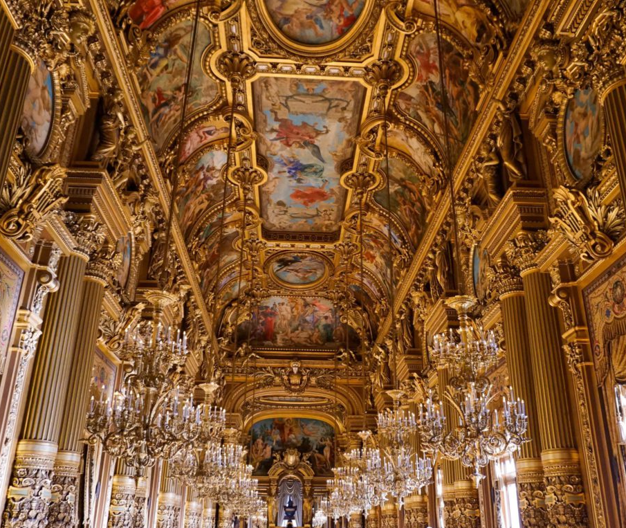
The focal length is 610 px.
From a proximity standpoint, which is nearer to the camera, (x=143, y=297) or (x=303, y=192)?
(x=143, y=297)

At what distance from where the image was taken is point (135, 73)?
11.1 meters

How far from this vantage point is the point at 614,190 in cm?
702

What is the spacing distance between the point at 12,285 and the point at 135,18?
19.0 ft

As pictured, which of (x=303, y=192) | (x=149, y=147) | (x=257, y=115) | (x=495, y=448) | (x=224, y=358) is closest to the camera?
(x=495, y=448)

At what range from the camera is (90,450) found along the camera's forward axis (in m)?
10.2

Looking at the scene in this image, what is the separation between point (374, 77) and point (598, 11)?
253 inches

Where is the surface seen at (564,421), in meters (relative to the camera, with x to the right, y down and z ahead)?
(3.33, 2.09, 8.11)

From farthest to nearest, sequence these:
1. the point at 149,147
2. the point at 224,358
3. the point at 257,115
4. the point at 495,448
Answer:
the point at 224,358, the point at 257,115, the point at 149,147, the point at 495,448

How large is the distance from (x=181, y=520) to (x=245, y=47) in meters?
14.8

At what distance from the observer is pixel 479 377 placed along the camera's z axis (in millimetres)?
7430

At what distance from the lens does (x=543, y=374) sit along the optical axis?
8.54 m

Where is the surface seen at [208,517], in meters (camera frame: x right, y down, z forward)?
(-4.69, 11.39, 27.34)

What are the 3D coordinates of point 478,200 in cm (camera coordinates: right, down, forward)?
(328, -126, 1224)

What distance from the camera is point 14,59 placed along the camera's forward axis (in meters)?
6.06

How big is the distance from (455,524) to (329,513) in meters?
16.7

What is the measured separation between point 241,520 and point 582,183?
32.0 meters

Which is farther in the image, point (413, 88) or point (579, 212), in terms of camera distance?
point (413, 88)

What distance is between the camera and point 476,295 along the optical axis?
12.5 m

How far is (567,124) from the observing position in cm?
859

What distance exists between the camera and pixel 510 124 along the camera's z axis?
10.3 meters

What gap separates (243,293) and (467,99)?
1513cm

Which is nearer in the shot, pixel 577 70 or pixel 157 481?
pixel 577 70
